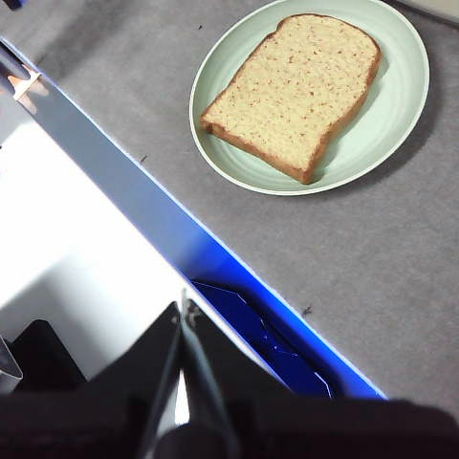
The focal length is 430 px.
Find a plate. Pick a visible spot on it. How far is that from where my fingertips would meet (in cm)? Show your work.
Where the fingertips would meet: pixel (183, 311), depth: about 13.4 cm
Plate: pixel (401, 109), depth: about 35.1 cm
Forward = object depth - fingertip depth = 35.1 - 13.4 = 21.7 cm
Right of the fingertips: about 17.6 cm
Down from the fingertips: about -12.2 cm
Total distance = sqrt(forward^2 + right^2 + down^2) = sqrt(21.7^2 + 17.6^2 + (-12.2)^2) = 30.5 cm
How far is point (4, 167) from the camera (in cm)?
50.0
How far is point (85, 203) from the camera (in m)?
0.444
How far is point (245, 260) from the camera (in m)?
0.367
